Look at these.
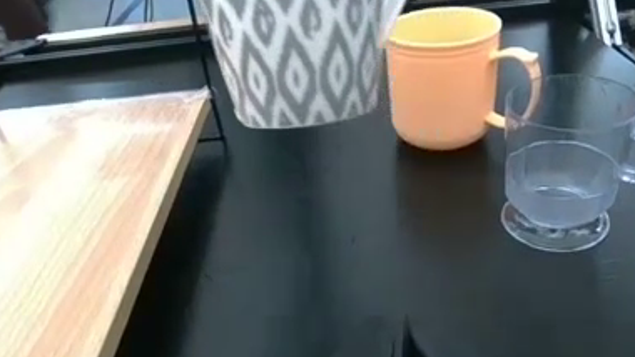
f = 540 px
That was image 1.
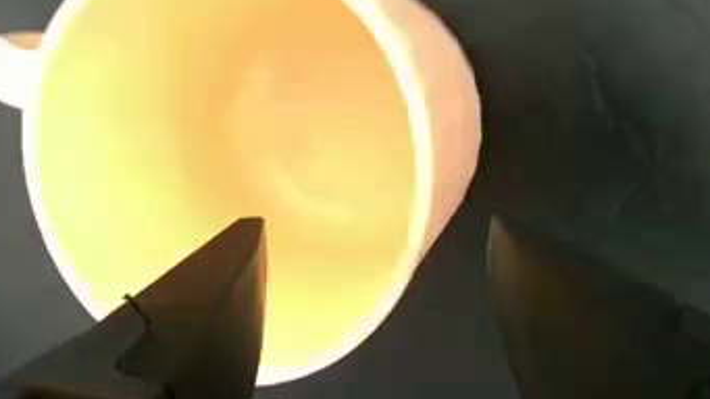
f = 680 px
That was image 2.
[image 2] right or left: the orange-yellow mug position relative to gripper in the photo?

left

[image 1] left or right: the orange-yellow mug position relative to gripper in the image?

right

